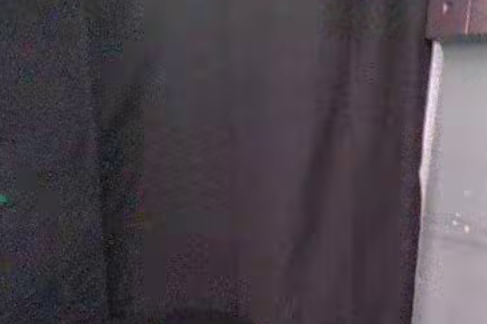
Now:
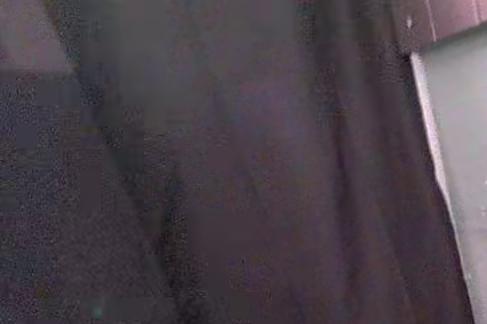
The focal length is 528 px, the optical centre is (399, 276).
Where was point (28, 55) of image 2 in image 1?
out of view
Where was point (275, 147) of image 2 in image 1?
[268, 80]
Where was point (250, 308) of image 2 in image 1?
[183, 239]
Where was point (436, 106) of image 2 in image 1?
[443, 101]
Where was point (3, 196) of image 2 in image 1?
out of view
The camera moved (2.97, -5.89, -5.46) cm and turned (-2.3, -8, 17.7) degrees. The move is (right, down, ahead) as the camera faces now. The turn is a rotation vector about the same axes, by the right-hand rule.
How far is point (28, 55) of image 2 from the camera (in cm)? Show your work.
Same point in image 1: out of view, so can't triangulate
Depth: about 66.4 cm
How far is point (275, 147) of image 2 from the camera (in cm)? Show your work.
Same point in image 1: (268, 80)
Lens distortion: small
With the camera's turn undone = (268, 80) rotated by (2.3, 8, -17.7) degrees = (287, 100)
Shift in y = 100 - 147 = -47 px
Pixels from centre = 100 - 276 = -176 px
Depth = (focal length * move down - pixels from centre * move ahead) / shift = (528 * (-5.89) - (-176) * (-5.46)) / (-47) = (-3109.92 - 960.96) / (-47) = -4070.88 / (-47) = 86.6 cm
